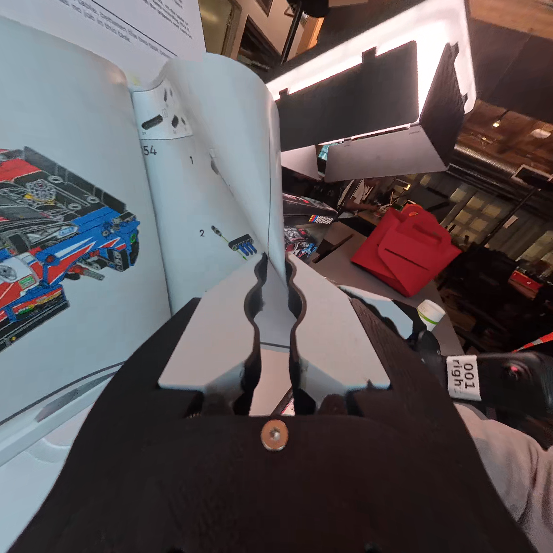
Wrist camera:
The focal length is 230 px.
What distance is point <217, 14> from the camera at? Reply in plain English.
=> The camera is separated from point <217, 14> by 354cm.
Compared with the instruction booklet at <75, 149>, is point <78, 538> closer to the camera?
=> yes
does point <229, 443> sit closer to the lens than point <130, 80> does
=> yes
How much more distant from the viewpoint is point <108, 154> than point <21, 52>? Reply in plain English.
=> The extra depth of point <108, 154> over point <21, 52> is 4cm.
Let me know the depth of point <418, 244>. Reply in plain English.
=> Point <418, 244> is at a depth of 90cm.
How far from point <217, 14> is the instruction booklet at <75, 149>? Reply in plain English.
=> As the crow flies, the instruction booklet at <75, 149> to point <217, 14> is 526cm.
